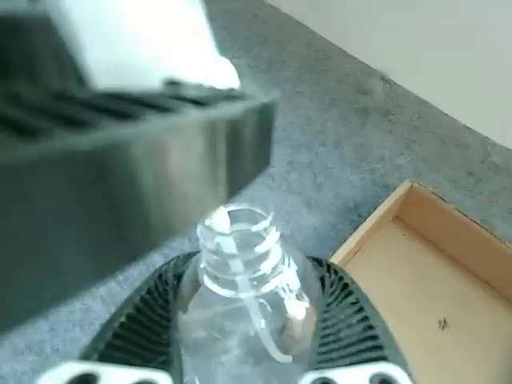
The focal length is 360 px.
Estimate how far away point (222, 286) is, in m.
0.099
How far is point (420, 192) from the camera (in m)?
0.278
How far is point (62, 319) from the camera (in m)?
0.220
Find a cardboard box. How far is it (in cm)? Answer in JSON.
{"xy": [434, 272], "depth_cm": 27.9}
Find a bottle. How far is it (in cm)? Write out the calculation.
Location: (250, 295)
Edges: (178, 294), (321, 294)
Size in pixels = 321 - 178 = 143 px
Physical size ~ 4.0 cm
Distance = focal length * physical size / size in pixels = 360 * 4.0 / 143 = 10.1 cm
